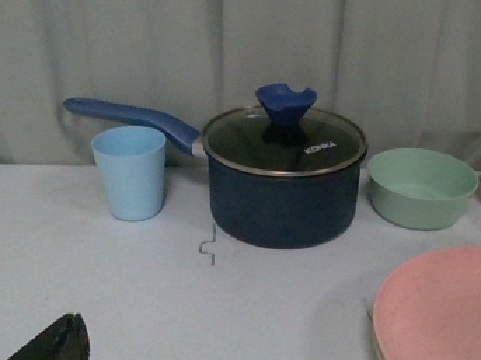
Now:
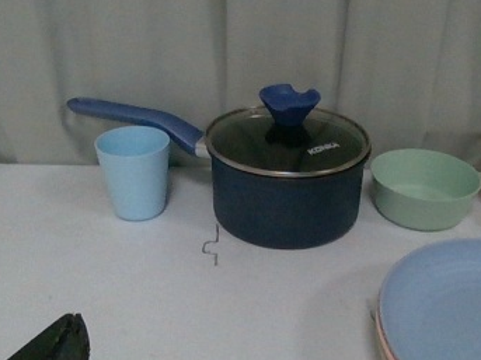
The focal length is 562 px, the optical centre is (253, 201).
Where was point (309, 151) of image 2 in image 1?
[305, 151]
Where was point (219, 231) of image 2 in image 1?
[216, 231]
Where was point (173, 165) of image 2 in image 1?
[169, 166]
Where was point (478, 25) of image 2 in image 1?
[475, 24]
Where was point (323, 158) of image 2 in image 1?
[319, 158]
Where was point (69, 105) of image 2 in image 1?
[65, 106]
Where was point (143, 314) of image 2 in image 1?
[140, 314]
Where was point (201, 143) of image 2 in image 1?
[197, 143]
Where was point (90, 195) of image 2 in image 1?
[87, 195]
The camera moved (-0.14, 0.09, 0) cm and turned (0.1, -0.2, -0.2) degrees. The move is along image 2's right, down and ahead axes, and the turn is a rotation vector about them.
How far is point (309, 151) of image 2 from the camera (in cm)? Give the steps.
Same point in image 1: (305, 151)
Lens distortion: small
Without the rotation = (305, 151) rotated by (-0.1, 0.2, 0.2) degrees = (307, 152)
Shift in x = 307 - 309 = -2 px, too small to triangulate
Depth ≈ 53.0 cm
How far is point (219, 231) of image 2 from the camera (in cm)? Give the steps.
Same point in image 1: (216, 231)
Lens distortion: small
Without the rotation = (216, 231) rotated by (-0.1, 0.2, 0.2) degrees = (218, 232)
Shift in x = 218 - 219 = -1 px, too small to triangulate
Depth ≈ 59.0 cm
